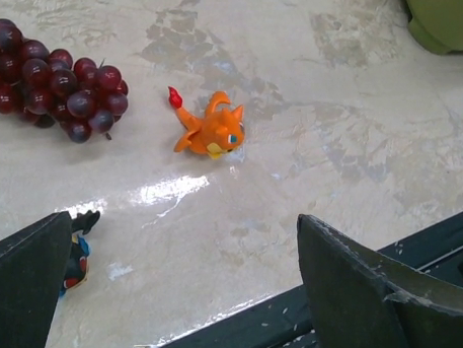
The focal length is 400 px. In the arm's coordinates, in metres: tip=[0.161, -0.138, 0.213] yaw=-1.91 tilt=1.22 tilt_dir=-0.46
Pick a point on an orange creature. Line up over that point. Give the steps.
Orange creature: at (216, 135)
Spot straight below the gripper: (116, 271)
Offset right in the picture ≈ 0.071 m
Offset up in the picture ≈ 0.110 m
Picture right, in the arm's axes = (cos(yaw), sin(yaw)) = (cos(-1.91), sin(-1.91)) = (-0.333, -0.943)
Picture up, in the arm's axes = (-sin(yaw), cos(yaw)) = (0.943, -0.333)
Move = offset right * picture right + offset up * picture up = 0.071 * (-0.333, -0.943) + 0.110 * (0.943, -0.333) = (0.080, -0.104) m
Goal = tip + move = (0.161, -0.138) + (0.080, -0.104) = (0.241, -0.242) m
Distance to move = sqrt(0.080^2 + (-0.104)^2) = 0.131 m
Lined up before moving (within 0.02 m)? 0.131 >= 0.02, so no
